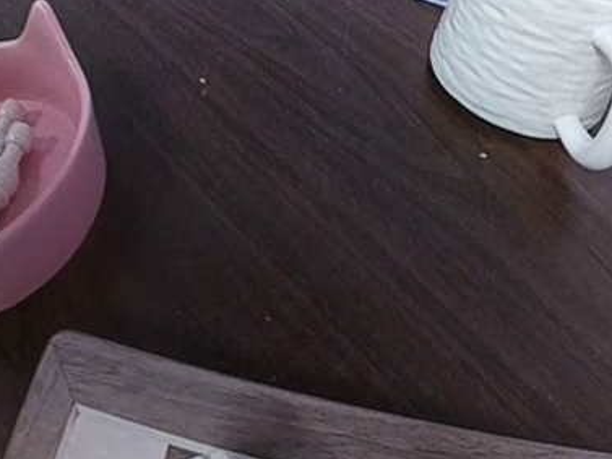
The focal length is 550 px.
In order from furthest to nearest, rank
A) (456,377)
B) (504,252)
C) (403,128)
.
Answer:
(403,128)
(504,252)
(456,377)

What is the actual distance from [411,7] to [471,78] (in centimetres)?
9.8

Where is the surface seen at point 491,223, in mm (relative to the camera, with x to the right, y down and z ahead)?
(80, -3, 229)

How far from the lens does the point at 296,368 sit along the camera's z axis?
19.1cm

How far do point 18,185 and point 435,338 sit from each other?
7.28 inches

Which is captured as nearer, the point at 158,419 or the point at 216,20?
the point at 158,419

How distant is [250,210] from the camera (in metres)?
0.229

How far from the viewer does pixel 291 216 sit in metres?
0.227

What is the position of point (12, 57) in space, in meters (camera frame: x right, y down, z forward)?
(-0.142, -0.083, 0.233)

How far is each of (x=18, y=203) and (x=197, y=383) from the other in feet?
0.390

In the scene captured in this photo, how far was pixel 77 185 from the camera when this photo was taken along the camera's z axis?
0.654ft

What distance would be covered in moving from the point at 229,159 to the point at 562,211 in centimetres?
15.3

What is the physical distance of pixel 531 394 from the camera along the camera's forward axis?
186mm

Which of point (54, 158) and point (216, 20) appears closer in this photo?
point (54, 158)

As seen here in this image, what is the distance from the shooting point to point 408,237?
0.223 m

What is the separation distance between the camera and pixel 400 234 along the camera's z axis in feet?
0.735

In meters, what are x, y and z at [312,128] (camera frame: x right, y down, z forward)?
(0.003, -0.047, 0.256)

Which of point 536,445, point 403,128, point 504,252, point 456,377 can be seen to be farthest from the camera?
point 403,128

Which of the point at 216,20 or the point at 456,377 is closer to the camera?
the point at 456,377

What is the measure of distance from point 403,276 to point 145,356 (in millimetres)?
103

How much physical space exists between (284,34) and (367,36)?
0.046m

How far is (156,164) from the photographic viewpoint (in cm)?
24.2

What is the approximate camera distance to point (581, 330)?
201 mm
